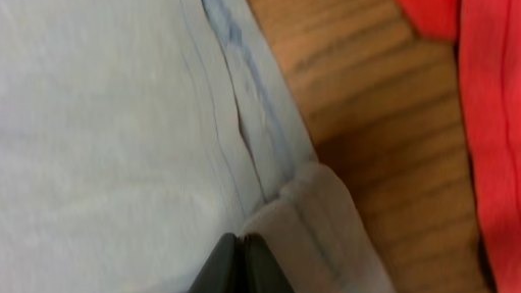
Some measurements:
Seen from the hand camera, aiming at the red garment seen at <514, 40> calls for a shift up.
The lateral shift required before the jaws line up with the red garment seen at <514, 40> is 85 mm to the right.
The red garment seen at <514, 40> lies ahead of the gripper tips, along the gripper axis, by 32 mm.
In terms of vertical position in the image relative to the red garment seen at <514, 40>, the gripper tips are further down.
